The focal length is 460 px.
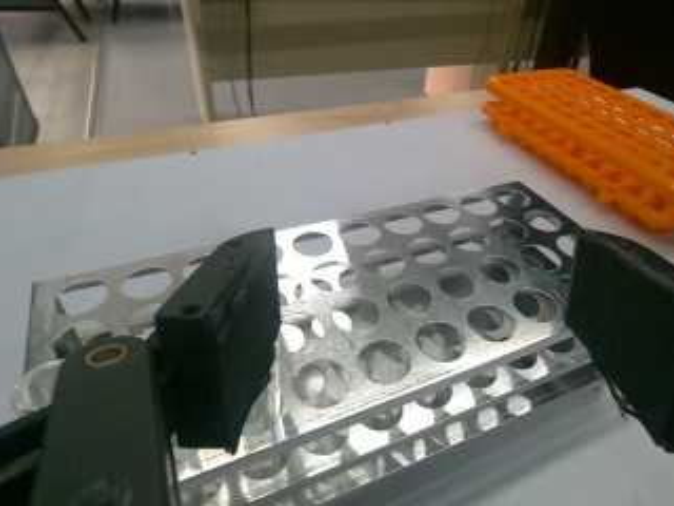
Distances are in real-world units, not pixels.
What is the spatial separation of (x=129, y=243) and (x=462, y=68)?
5.742 ft

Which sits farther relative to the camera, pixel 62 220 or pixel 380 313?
pixel 62 220

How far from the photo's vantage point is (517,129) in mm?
442

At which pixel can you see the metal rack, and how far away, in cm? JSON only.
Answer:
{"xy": [405, 306], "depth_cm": 17.9}

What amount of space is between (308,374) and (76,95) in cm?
258.4

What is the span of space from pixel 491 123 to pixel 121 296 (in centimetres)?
42.8

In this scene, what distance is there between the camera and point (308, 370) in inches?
6.18

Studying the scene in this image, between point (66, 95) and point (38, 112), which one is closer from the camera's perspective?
point (38, 112)

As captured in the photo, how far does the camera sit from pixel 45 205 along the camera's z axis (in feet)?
1.179

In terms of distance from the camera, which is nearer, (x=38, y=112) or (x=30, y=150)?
(x=30, y=150)

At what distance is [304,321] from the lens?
0.567 ft

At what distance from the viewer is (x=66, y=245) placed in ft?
1.056

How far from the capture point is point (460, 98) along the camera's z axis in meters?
0.594

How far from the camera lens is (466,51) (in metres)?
1.615

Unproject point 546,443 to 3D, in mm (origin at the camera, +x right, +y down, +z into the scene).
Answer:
(101, 92, 211)

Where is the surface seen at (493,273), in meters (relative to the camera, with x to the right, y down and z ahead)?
(0.069, 0.009, 0.196)

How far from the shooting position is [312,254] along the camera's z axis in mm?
204
